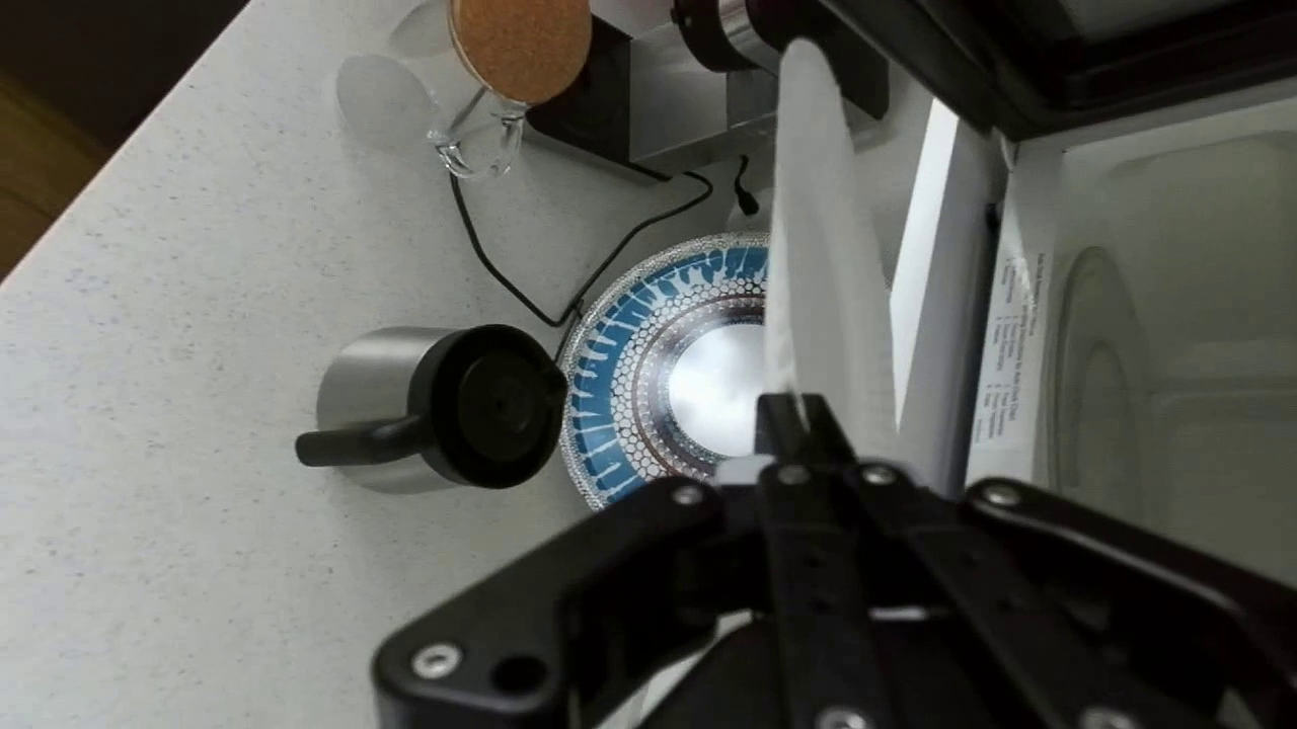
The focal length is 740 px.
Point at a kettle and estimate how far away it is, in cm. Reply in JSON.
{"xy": [439, 406], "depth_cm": 55.1}
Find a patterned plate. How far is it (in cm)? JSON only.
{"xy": [660, 362], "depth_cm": 86.6}
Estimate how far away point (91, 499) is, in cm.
53.4
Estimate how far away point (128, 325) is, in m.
0.557
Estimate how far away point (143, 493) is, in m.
0.557
